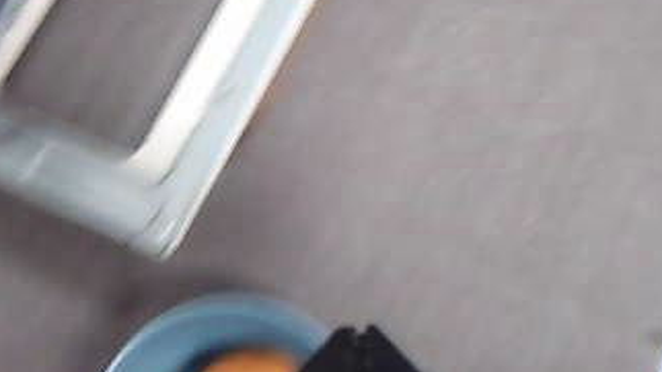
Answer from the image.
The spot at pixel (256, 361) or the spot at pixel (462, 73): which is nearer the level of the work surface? spot at pixel (462, 73)
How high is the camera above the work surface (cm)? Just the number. 46
